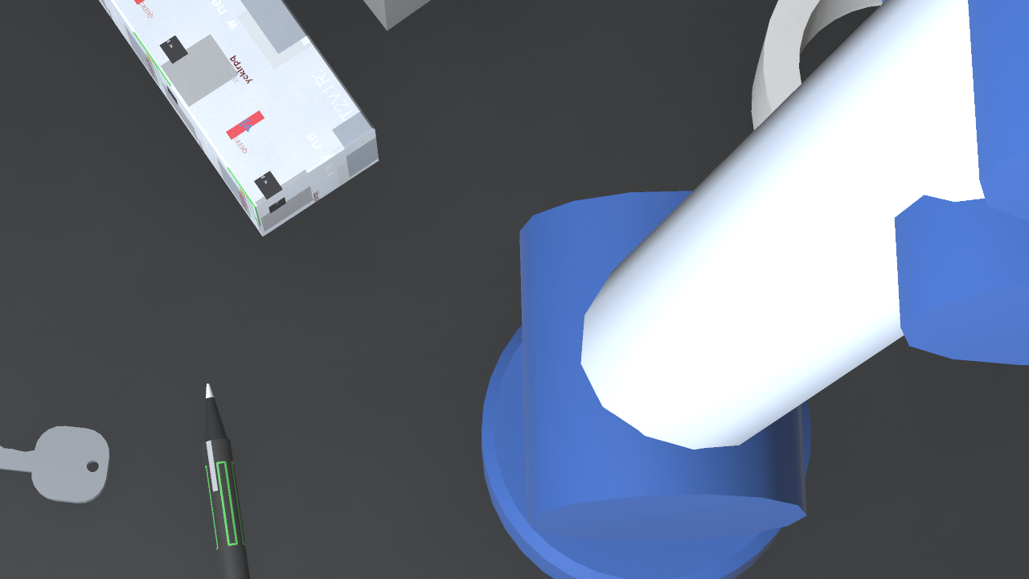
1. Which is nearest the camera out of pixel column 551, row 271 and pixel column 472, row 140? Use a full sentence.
Of pixel column 551, row 271 and pixel column 472, row 140, the one in front from the camera's view is pixel column 551, row 271.
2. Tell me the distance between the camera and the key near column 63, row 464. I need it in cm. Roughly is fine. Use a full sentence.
The camera is separated from the key near column 63, row 464 by 103 centimeters.
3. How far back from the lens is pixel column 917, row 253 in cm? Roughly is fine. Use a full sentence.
Relative to the camera, pixel column 917, row 253 sits at a depth of 65 centimeters.
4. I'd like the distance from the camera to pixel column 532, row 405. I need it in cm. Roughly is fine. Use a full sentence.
In this image, the depth of pixel column 532, row 405 is roughly 90 centimeters.
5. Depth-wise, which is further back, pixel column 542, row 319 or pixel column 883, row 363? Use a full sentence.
Comparing pixel column 542, row 319 with pixel column 883, row 363, the object at greater depth is pixel column 883, row 363.
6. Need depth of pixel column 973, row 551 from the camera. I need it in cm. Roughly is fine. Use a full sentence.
The range from the camera to pixel column 973, row 551 is 103 centimeters.
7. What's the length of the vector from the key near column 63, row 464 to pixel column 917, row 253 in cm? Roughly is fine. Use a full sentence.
A straight line from the key near column 63, row 464 to pixel column 917, row 253 would be 45 centimeters long.
